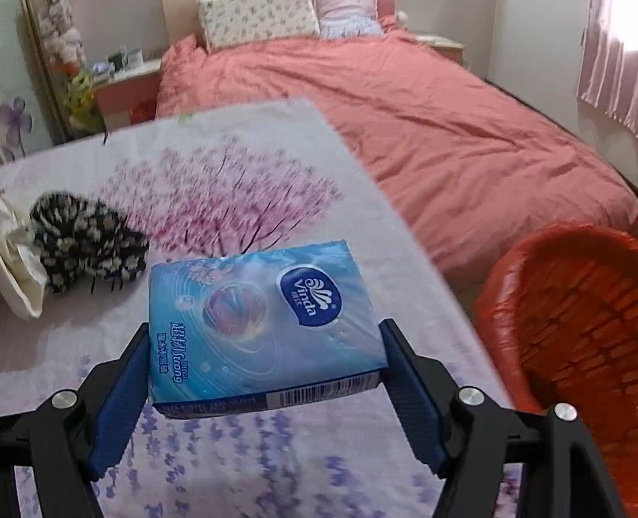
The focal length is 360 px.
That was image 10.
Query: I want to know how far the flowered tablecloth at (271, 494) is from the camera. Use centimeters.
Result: 14.3 cm
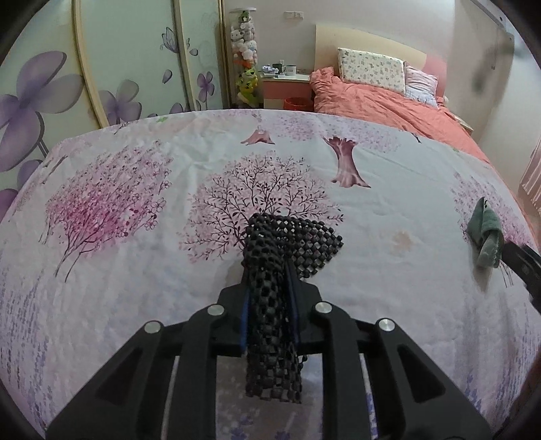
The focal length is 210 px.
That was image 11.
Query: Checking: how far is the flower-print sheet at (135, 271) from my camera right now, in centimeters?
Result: 13.1 cm
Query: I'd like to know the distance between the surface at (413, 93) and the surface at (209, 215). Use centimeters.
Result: 221.6 cm
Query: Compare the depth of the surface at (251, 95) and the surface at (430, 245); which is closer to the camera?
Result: The surface at (430, 245)
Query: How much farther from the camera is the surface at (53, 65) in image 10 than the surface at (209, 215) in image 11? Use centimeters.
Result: 129.4 cm
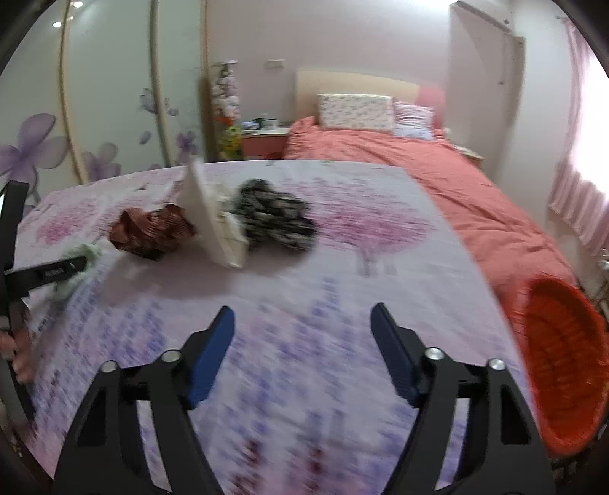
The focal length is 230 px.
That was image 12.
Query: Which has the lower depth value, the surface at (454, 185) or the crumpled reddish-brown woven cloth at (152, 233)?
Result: The crumpled reddish-brown woven cloth at (152, 233)
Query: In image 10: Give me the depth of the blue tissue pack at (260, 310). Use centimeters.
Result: 10.6 cm
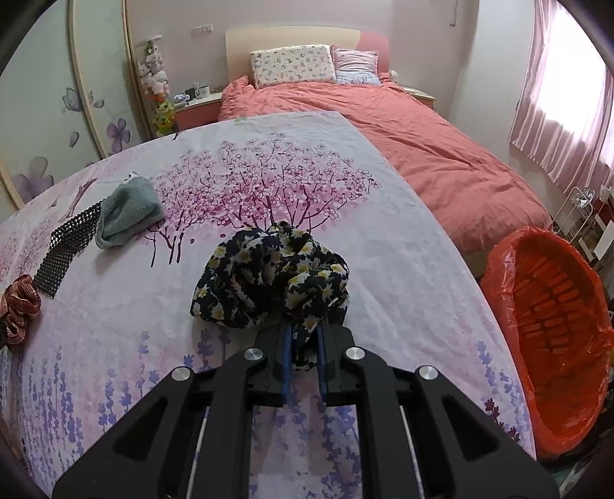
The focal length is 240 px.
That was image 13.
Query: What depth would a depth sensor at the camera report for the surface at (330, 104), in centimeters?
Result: 122.6 cm
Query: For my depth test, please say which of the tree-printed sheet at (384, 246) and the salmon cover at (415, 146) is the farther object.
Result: The salmon cover
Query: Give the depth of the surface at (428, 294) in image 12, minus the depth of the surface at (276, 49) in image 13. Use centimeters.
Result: -119.9 cm
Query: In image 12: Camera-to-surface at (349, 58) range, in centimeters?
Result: 165.3 cm
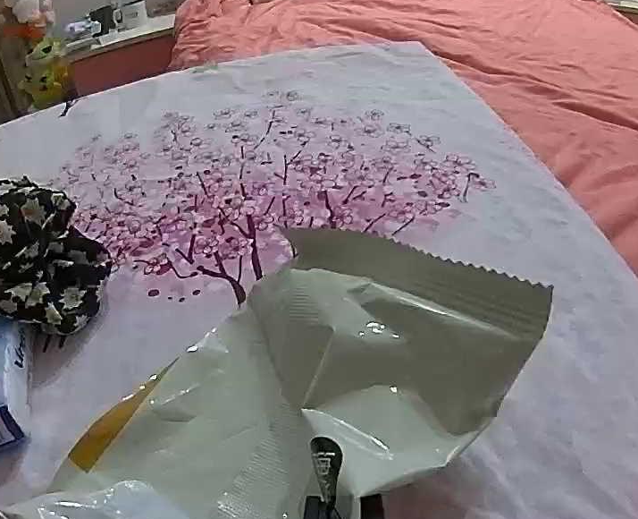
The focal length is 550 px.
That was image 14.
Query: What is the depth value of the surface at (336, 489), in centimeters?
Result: 10.4 cm
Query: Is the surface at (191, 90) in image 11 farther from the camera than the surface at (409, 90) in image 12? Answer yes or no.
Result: No
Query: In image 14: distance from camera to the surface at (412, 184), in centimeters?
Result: 24.5 cm
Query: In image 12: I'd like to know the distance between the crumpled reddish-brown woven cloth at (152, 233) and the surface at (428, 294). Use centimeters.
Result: 27.2 cm
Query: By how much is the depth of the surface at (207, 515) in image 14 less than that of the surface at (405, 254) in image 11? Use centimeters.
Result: 2.4 cm
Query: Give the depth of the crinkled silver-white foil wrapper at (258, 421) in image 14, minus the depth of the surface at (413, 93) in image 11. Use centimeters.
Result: -121.8 cm
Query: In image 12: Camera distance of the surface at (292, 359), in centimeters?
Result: 15.9 cm
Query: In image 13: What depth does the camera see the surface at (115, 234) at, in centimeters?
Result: 16.1 cm
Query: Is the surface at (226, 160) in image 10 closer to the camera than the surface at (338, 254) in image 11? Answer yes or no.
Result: No
